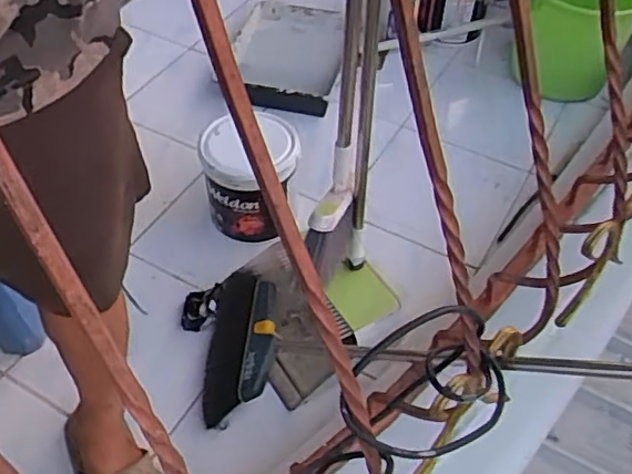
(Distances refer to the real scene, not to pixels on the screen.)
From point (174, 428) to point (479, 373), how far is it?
0.643 metres

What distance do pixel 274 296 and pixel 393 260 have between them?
0.347m

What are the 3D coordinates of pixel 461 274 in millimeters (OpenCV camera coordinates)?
(119, 30, 530)

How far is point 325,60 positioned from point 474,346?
3.647 feet

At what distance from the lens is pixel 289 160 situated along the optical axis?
1.190m

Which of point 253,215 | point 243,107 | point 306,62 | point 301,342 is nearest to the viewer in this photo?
point 243,107

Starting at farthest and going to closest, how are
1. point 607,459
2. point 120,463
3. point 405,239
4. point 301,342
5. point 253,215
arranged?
1. point 607,459
2. point 405,239
3. point 253,215
4. point 301,342
5. point 120,463

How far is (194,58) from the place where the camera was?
1.669 metres

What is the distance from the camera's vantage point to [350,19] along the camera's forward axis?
0.720 meters

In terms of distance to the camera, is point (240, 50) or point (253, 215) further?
point (240, 50)

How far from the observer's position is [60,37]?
0.425 metres

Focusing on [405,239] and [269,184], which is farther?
[405,239]

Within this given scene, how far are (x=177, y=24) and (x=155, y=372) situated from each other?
0.981m

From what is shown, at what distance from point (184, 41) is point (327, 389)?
1.063 metres

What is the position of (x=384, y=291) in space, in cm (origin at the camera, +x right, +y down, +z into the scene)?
(11.7, 9.4, 110.6)

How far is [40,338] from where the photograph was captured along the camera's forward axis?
1.075m

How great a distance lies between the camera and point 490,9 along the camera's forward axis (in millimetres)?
1853

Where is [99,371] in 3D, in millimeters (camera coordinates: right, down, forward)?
(-295, 184, 882)

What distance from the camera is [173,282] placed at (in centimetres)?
118.3

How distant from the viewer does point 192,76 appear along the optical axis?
166.1cm

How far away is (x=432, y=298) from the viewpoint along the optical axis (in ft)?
4.135

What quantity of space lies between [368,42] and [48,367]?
0.755 m
